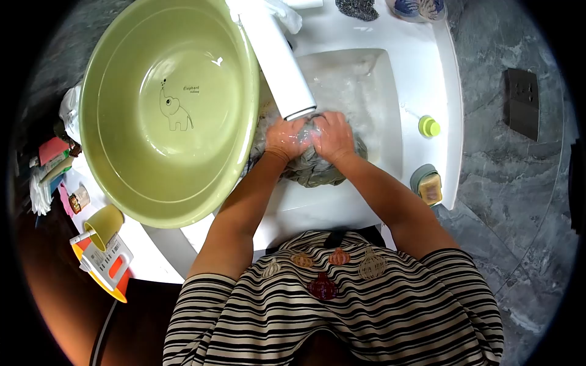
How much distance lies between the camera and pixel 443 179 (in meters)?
0.453

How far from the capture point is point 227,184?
240mm

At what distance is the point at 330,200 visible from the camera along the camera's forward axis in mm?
475

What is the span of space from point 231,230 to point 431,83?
1.762ft

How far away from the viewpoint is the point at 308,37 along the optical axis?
11.06 inches

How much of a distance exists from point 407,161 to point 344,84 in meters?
0.244

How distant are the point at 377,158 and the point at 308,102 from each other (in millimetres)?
445

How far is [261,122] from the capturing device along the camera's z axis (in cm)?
42.4

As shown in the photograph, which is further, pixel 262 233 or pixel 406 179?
pixel 262 233

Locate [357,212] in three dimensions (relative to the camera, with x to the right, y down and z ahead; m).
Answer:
(0.157, 0.070, 0.488)

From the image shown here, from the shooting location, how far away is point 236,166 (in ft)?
0.749

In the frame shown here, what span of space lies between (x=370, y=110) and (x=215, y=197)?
40.6cm

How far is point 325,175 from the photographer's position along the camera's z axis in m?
0.477

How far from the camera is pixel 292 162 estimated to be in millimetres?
482

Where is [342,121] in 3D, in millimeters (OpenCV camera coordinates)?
(104, -156, 421)

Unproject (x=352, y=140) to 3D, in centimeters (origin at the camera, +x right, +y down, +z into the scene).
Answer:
(13.1, -11.5, 44.1)

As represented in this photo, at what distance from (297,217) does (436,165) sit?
41.2cm

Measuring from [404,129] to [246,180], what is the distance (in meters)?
0.375

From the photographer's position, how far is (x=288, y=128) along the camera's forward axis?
42.1cm

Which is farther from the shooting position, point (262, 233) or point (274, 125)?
point (262, 233)
